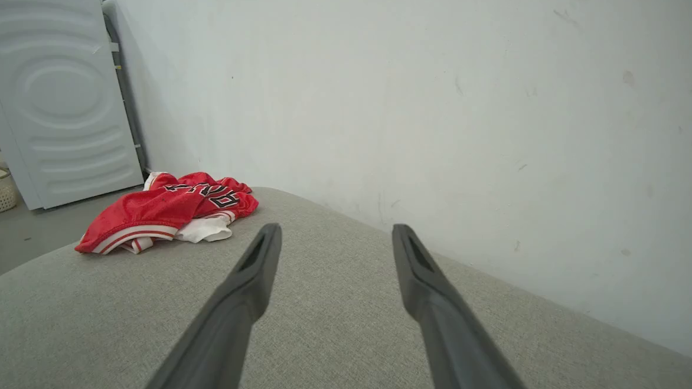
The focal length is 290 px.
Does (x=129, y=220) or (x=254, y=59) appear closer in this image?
(x=129, y=220)

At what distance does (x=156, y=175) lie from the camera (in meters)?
0.485

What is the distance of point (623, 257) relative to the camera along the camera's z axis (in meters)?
0.384

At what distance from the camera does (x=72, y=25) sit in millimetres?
1128

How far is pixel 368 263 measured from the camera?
379mm

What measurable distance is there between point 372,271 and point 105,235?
0.349m

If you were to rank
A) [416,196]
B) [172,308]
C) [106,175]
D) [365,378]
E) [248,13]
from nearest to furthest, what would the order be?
[365,378] < [172,308] < [416,196] < [248,13] < [106,175]

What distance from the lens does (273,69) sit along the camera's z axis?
2.300ft

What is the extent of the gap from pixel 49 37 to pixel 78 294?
1.404 m

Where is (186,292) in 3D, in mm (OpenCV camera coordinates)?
(-173, 106, 308)

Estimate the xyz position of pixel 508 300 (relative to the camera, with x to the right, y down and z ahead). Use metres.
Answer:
(0.189, 0.124, 0.345)

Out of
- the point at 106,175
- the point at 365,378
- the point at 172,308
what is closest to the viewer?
the point at 365,378

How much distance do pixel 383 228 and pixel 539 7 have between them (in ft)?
1.456

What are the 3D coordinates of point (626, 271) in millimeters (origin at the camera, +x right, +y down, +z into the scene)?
(375, 103, 386)

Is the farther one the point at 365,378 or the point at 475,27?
the point at 475,27

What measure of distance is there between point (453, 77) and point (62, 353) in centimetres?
57.0

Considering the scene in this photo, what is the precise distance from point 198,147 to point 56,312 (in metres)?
0.908

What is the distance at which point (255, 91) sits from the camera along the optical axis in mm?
771

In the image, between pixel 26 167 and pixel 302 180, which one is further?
pixel 26 167

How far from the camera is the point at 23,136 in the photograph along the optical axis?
3.618 ft

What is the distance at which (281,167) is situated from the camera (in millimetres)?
805

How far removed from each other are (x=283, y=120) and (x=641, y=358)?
732 mm

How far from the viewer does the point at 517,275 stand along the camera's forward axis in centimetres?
48.3
